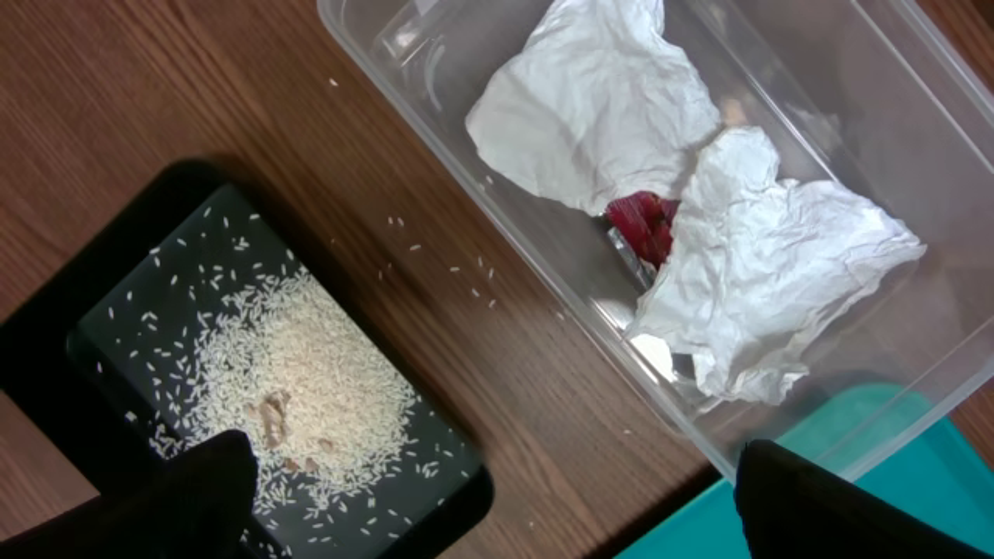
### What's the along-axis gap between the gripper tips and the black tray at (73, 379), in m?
around 0.196 m

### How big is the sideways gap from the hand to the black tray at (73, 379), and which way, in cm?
left by 28.0 cm

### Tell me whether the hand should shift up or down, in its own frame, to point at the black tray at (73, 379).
down

